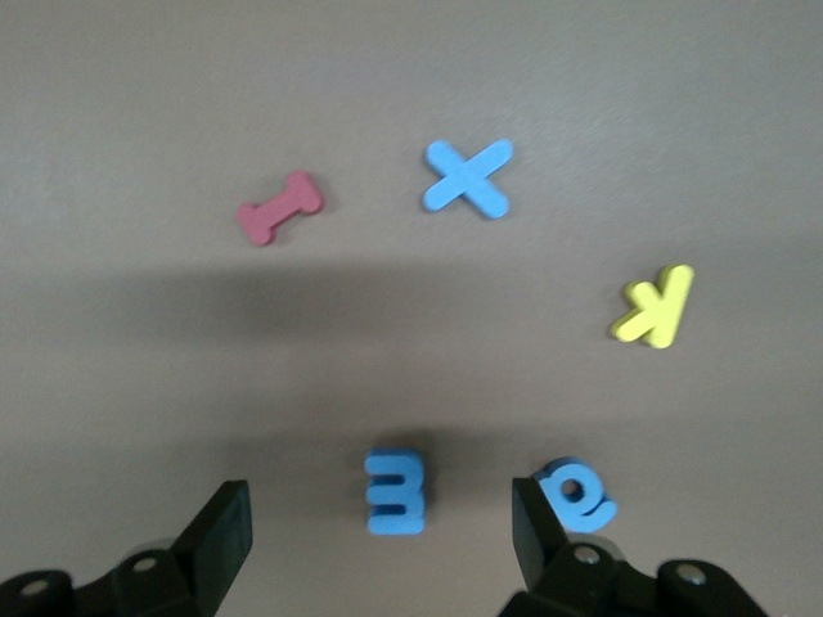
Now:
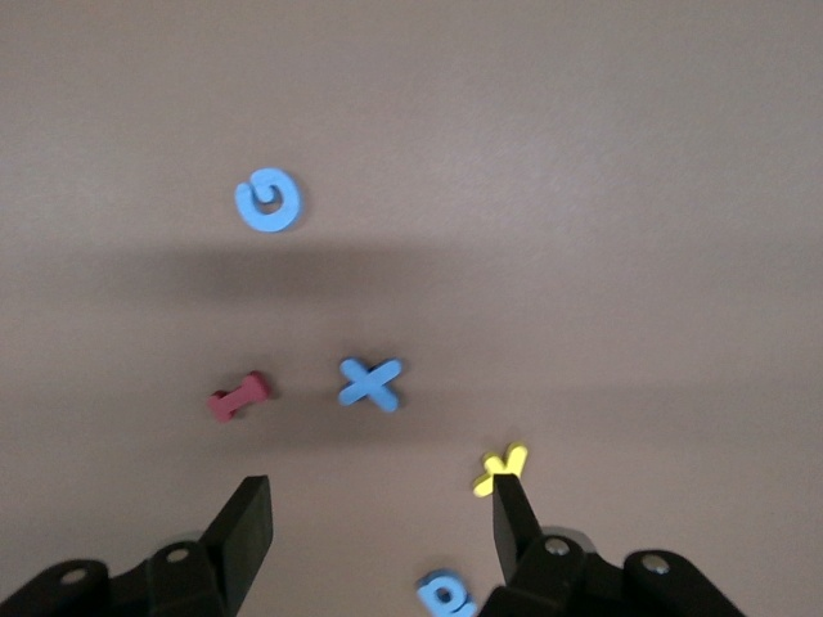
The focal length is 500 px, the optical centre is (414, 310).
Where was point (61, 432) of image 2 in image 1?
[36, 274]
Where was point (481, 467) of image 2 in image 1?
[622, 303]
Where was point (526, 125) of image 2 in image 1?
out of view
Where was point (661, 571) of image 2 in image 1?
on the gripper
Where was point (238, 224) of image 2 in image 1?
out of view
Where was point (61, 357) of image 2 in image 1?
[32, 164]
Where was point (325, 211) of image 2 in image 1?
out of view
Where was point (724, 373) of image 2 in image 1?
out of view
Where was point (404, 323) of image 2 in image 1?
[513, 90]
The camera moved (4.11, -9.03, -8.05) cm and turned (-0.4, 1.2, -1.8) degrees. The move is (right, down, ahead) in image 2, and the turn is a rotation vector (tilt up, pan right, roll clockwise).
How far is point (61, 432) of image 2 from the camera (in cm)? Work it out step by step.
In image 1: (36, 274)
Lens distortion: small
Without the rotation = (36, 274) rotated by (0.4, -1.2, 1.8) degrees = (20, 258)
Disparity in y = 258 − 432 = -174 px
Pixels from centre = 258 − 310 = -52 px
Depth = (focal length × move down − pixels from centre × move ahead) ÷ disparity = (500 × (-9.03) − (-52) × (-8.05)) ÷ (-174) = (-4515 − 418.6) ÷ (-174) = -4933.6 ÷ (-174) = 28.4 cm
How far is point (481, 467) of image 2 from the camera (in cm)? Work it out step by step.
In image 1: (622, 303)
Lens distortion: small
Without the rotation = (622, 303) rotated by (0.4, -1.2, 1.8) degrees = (610, 306)
Disparity in y = 306 − 467 = -161 px
Pixels from centre = 306 − 310 = -4 px
Depth = (focal length × move down − pixels from centre × move ahead) ÷ disparity = (500 × (-9.03) − (-4) × (-8.05)) ÷ (-161) = (-4515 − 32.2) ÷ (-161) = -4547.2 ÷ (-161) = 28.2 cm
